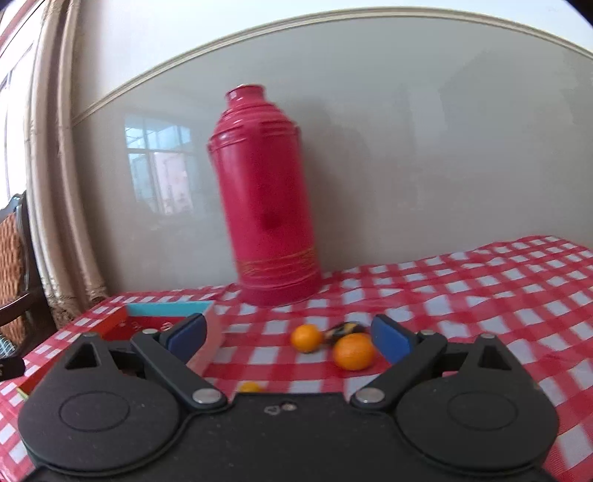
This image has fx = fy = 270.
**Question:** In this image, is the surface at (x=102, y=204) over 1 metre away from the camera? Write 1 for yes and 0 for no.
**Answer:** 0

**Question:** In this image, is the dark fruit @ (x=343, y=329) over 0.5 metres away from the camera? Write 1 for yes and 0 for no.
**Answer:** 0

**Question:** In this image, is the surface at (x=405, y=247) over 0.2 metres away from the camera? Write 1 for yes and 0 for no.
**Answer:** 1

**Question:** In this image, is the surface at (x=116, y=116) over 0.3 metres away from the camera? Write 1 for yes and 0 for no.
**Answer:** 1

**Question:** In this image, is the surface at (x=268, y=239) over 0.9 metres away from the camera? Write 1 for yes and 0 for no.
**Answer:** 0

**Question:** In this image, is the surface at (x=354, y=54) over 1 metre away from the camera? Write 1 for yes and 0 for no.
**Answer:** 0

